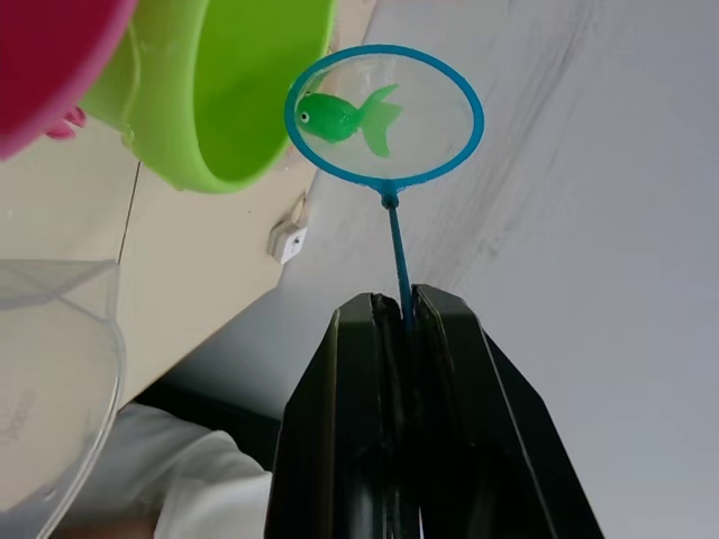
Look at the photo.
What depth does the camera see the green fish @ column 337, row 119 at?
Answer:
17.6 centimeters
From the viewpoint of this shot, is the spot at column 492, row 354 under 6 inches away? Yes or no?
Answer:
Yes
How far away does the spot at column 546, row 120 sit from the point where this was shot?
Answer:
55.1 centimeters
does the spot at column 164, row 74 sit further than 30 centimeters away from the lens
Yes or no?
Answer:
No
